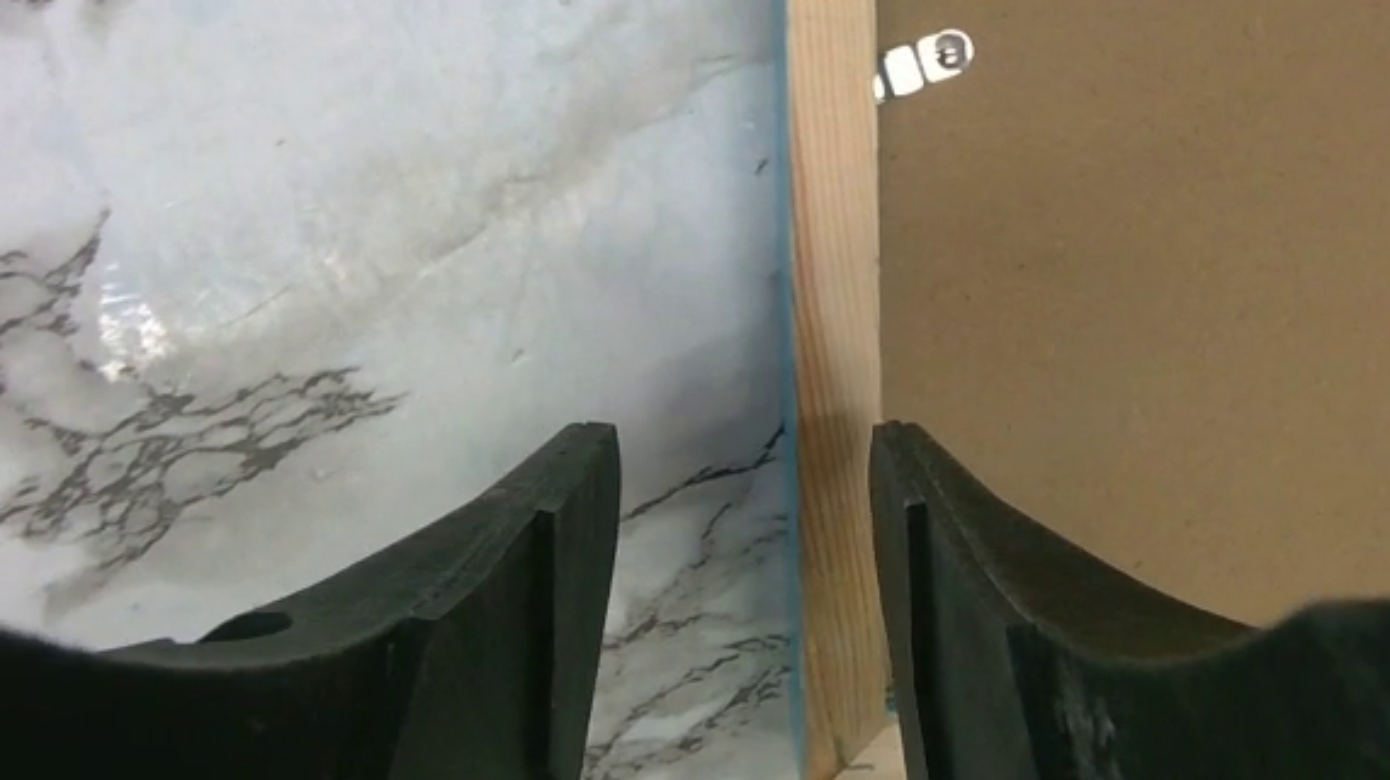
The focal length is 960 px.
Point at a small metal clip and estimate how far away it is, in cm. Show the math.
Pixel: (919, 64)
Endpoints: (874, 81), (972, 45)
Apparent size = √((972 - 874)² + (81 - 45)²) = 104 px
Physical size ≈ 1.9 cm
Depth = focal length × physical size / apparent size = 960 × 1.9 / 104 = 17.5 cm
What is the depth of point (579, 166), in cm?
17.0
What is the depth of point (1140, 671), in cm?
4.4
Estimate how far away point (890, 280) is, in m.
0.178
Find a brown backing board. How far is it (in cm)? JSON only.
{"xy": [1218, 232], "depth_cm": 18.3}
